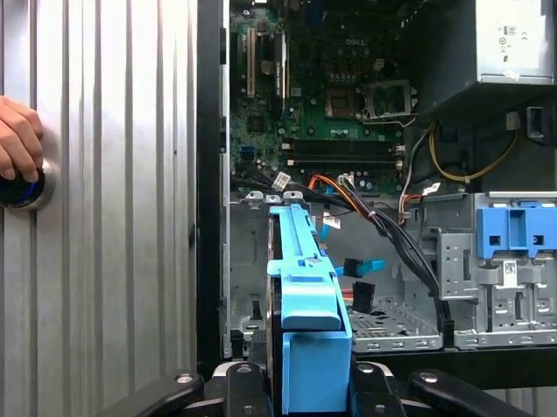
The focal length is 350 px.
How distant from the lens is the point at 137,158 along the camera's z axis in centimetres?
45.2

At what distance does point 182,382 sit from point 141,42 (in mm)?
475

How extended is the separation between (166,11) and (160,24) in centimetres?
1.9

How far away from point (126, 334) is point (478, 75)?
1.624ft

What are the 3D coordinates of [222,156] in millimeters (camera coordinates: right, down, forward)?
(-47, -44, 291)

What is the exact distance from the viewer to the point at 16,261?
432 millimetres

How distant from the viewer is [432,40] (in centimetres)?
40.5

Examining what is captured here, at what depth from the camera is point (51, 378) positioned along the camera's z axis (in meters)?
0.431

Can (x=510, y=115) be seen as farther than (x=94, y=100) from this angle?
No

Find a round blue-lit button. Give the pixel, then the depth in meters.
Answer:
(20, 186), 0.402 meters

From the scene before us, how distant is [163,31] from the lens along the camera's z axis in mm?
462

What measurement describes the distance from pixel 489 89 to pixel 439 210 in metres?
0.130

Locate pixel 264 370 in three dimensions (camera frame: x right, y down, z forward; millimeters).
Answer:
(-4, 53, 113)

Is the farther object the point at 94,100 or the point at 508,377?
the point at 94,100

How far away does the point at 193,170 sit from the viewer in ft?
1.512

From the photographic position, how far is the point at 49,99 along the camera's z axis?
44.5 cm

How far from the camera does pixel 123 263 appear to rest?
446 millimetres

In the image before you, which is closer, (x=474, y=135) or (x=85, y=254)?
(x=85, y=254)
